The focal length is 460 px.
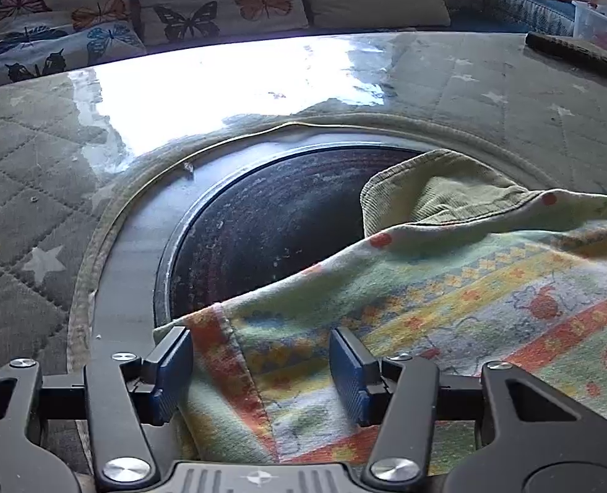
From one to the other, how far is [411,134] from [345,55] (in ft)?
0.532

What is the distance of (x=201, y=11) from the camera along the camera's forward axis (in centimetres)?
140.8

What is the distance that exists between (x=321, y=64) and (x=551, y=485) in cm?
41.6

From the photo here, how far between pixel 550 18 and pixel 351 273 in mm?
1880

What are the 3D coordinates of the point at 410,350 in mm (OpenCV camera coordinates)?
(39, 38, 161)

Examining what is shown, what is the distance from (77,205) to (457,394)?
228mm

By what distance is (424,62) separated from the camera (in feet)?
1.433

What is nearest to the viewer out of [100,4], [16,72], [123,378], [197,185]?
[123,378]

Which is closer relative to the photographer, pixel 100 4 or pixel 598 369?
pixel 598 369

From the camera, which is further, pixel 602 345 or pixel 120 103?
pixel 120 103

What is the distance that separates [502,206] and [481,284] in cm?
6.6

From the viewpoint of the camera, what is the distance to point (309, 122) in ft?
1.059

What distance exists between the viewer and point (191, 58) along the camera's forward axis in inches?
16.43

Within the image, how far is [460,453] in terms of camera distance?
0.424 feet

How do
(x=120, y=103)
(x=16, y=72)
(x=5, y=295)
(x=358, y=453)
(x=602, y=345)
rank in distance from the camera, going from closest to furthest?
(x=358, y=453) → (x=602, y=345) → (x=5, y=295) → (x=120, y=103) → (x=16, y=72)

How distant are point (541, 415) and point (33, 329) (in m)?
0.195

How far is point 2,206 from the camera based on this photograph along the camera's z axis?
23.9 centimetres

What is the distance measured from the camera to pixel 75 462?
0.444ft

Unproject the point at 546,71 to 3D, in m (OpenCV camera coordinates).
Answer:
(0.294, -0.202, 0.464)

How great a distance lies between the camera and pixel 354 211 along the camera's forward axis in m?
0.254

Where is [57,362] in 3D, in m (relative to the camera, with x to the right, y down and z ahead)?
(-0.101, 0.050, 0.167)

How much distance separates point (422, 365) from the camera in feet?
0.338
